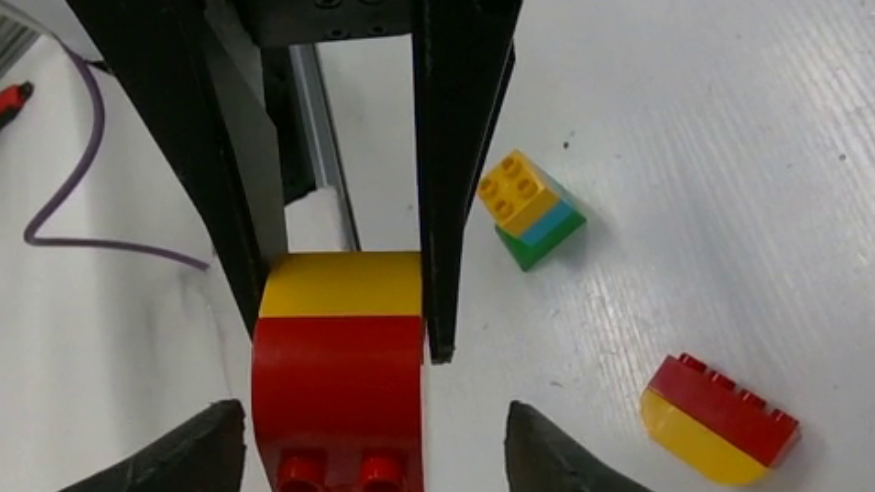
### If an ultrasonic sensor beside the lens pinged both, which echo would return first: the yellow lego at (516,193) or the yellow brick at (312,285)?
the yellow brick

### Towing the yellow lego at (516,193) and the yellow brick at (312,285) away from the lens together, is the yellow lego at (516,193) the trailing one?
no

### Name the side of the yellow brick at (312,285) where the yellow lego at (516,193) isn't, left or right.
left

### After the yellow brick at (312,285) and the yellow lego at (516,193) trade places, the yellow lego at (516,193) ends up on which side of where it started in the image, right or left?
left

